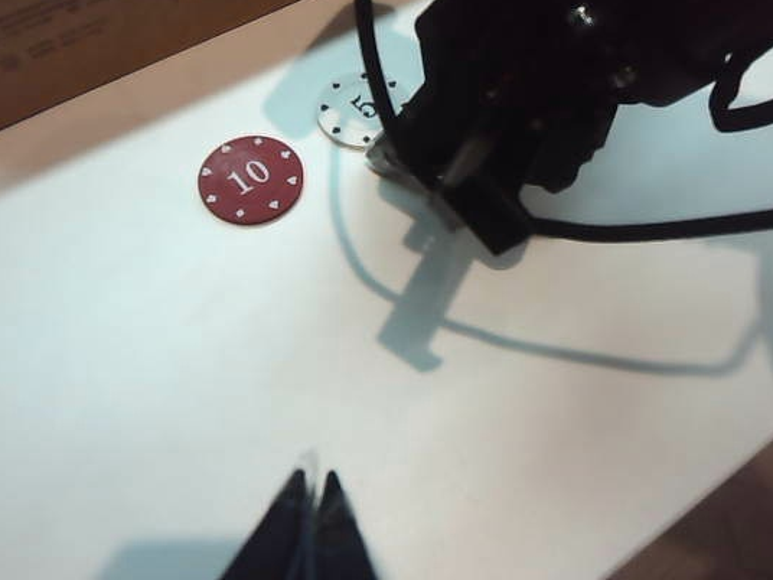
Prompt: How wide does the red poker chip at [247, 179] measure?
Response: It's about 3.8 cm across.

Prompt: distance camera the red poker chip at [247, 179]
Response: That's 24.3 cm.

